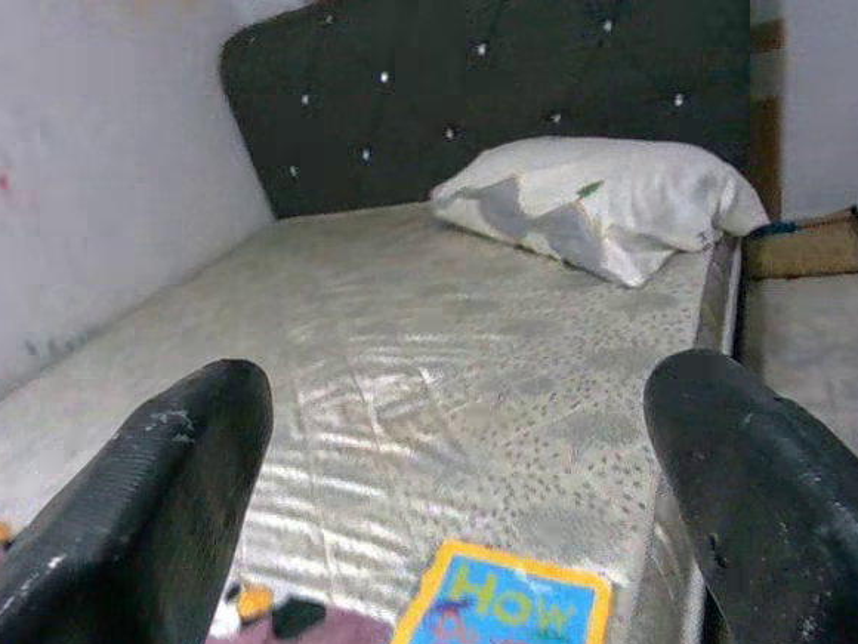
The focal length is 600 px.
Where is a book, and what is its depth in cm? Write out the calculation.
Position in the image: (500, 629)
Endpoints: (397, 625), (607, 625)
Apparent span = 607 - 397 = 210 px
Real span ≈ 15.9 cm
Distance from the camera = focal length · real span / apparent span = 600 · 15.9 / 210 = 45.4 cm
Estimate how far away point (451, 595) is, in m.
0.484
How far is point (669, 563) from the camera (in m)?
0.496
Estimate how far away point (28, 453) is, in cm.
92.1
